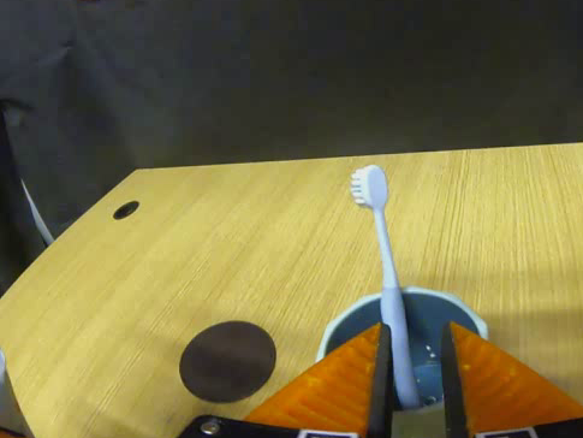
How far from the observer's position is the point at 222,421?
8.5 cm

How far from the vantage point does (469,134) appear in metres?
0.405

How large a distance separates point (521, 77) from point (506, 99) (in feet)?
0.108

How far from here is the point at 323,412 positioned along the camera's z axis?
0.097 m

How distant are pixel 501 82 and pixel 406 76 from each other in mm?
105

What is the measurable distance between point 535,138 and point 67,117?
2.276 ft

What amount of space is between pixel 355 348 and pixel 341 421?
0.042 meters

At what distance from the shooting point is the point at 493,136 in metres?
0.394

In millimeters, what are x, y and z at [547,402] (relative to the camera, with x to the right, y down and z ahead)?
(63, 58, 79)

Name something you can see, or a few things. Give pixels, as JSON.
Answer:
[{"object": "white plastic toothbrush", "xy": [394, 319]}]

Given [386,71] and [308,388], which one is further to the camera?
[386,71]

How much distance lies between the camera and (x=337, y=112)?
1.517 ft

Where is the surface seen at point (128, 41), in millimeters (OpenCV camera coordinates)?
(-266, -286, 508)

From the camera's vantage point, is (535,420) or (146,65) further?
(146,65)

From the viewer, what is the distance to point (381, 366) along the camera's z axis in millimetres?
118

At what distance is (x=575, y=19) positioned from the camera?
26.2cm

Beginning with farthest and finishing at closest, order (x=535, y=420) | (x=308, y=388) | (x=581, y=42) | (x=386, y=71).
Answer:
(x=386, y=71)
(x=581, y=42)
(x=308, y=388)
(x=535, y=420)

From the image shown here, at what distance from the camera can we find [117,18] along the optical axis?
1.594 feet
